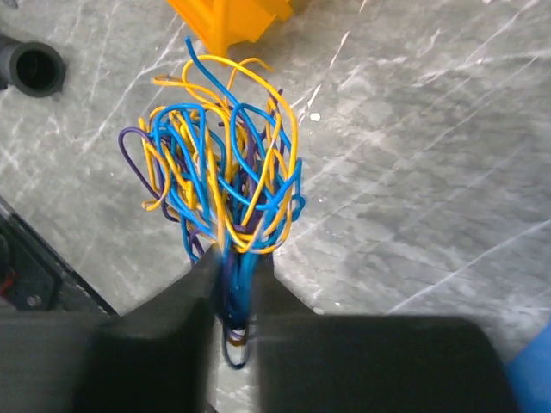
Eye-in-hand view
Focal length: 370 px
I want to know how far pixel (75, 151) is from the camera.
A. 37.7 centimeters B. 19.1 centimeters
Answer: A
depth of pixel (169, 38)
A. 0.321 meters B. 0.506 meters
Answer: A
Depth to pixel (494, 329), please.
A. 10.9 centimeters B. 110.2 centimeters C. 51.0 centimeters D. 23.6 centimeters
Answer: D
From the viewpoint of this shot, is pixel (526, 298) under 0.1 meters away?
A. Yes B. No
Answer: B
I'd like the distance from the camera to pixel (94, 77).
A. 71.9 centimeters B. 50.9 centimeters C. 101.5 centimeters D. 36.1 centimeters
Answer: D
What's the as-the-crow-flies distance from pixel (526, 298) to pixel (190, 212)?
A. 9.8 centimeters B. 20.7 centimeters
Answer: B
